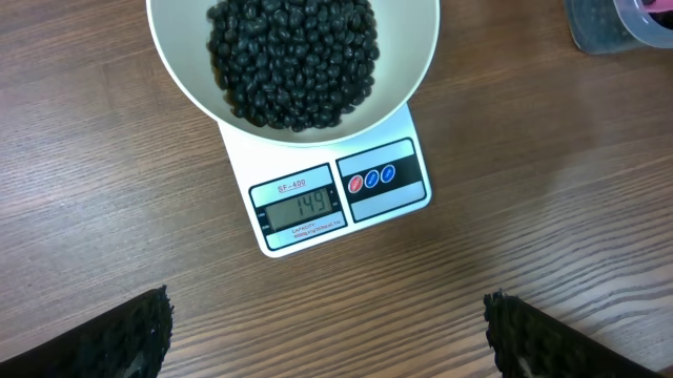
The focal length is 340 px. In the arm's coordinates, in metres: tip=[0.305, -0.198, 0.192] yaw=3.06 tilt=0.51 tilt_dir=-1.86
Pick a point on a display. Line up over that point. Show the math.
Display: pixel (305, 205)
Going straight down, the gripper lands at: (310, 239)
Gap right in the picture ≈ -0.004 m
Gap up in the picture ≈ 0.029 m
Picture right, in the arm's axes = (cos(yaw), sin(yaw)) = (cos(3.06), sin(3.06)) = (-0.997, 0.082)
Picture up, in the arm's axes = (-sin(yaw), cos(yaw)) = (-0.082, -0.997)
Move = gap right × picture right + gap up × picture up = -0.004 × (-0.997, 0.082) + 0.029 × (-0.082, -0.997) = (0.002, -0.029) m
Goal = tip + move = (0.305, -0.198) + (0.002, -0.029) = (0.307, -0.227) m
Length of the move = √(0.002² + (-0.029)²) = 0.029 m
Lined up to begin with (within 0.02 m)? 0.029 ≥ 0.02, so no
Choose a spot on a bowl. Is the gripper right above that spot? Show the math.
Bowl: pixel (181, 53)
Going straight down, the gripper lands at: (310, 239)
Gap right in the picture ≈ -0.082 m
Gap up in the picture ≈ 0.121 m
Picture right, in the arm's axes = (cos(yaw), sin(yaw)) = (cos(3.06), sin(3.06)) = (-0.997, 0.082)
Picture up, in the arm's axes = (-sin(yaw), cos(yaw)) = (-0.082, -0.997)
Move = gap right × picture right + gap up × picture up = -0.082 × (-0.997, 0.082) + 0.121 × (-0.082, -0.997) = (0.072, -0.127) m
Goal = tip + move = (0.305, -0.198) + (0.072, -0.127) = (0.377, -0.325) m
Length of the move = √(0.072² + (-0.127)²) = 0.146 m
Lined up (within 0.02 m)? 0.146 ≥ 0.02, so no
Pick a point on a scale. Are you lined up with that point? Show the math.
Scale: pixel (414, 142)
Going straight down, the gripper lands at: (310, 239)
Gap right in the picture ≈ 0.087 m
Gap up in the picture ≈ 0.082 m
Picture right, in the arm's axes = (cos(yaw), sin(yaw)) = (cos(3.06), sin(3.06)) = (-0.997, 0.082)
Picture up, in the arm's axes = (-sin(yaw), cos(yaw)) = (-0.082, -0.997)
Move = gap right × picture right + gap up × picture up = 0.087 × (-0.997, 0.082) + 0.082 × (-0.082, -0.997) = (-0.093, -0.075) m
Goal = tip + move = (0.305, -0.198) + (-0.093, -0.075) = (0.212, -0.273) m
Length of the move = √((-0.093)² + (-0.075)²) = 0.119 m
Lined up (within 0.02 m)? 0.119 ≥ 0.02, so no
